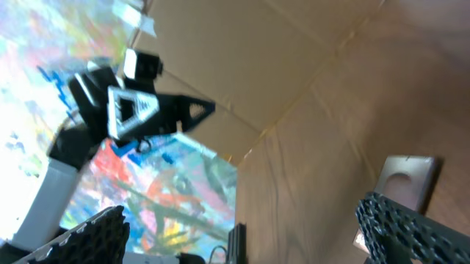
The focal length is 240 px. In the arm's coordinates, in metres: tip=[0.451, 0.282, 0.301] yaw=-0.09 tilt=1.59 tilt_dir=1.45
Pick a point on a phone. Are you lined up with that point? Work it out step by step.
Phone: at (407, 180)
Going straight down, the gripper lands: below the picture
Offset right in the picture ≈ 0.052 m
Offset up in the picture ≈ 0.228 m
Picture right, in the arm's axes = (cos(yaw), sin(yaw)) = (cos(-0.09), sin(-0.09)) = (0.996, -0.090)
Picture up, in the arm's axes = (-sin(yaw), cos(yaw)) = (0.090, 0.996)
Move = offset right × picture right + offset up × picture up = 0.052 × (0.996, -0.090) + 0.228 × (0.090, 0.996) = (0.072, 0.222) m
Goal = tip + move = (0.451, 0.282) + (0.072, 0.222) = (0.523, 0.504) m
Distance to move = √(0.072² + 0.222²) = 0.233 m
Lined up (within 0.02 m)? 0.233 ≥ 0.02, so no
